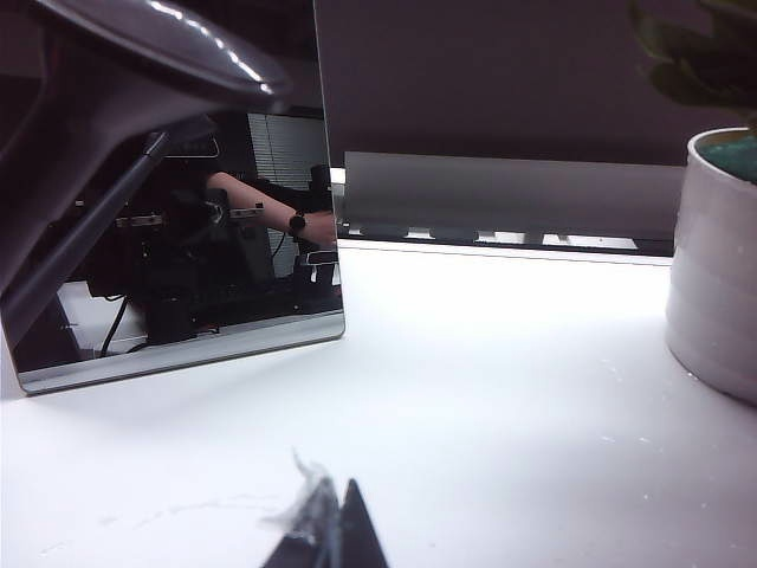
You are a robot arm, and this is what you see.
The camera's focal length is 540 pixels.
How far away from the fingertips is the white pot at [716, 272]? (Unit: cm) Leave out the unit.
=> 29.1
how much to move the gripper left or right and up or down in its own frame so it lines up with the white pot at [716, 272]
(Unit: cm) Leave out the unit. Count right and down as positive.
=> [19.3, 6.3]
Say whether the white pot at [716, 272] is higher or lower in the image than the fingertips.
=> higher
